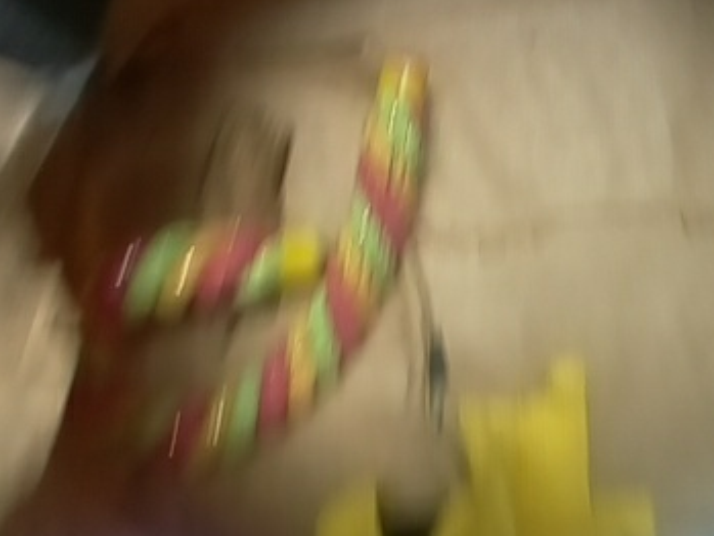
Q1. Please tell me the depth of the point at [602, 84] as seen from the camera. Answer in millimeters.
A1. The depth is 190 mm.

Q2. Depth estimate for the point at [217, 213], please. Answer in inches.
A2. Close to 8.0 in.

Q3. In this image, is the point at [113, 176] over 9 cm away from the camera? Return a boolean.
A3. True

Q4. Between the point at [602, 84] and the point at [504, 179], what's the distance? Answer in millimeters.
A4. Looks like 38 mm.

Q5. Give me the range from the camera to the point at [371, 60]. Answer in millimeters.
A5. Its depth is about 202 mm.

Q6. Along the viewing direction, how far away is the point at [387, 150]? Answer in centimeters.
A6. Approximately 19.4 cm.

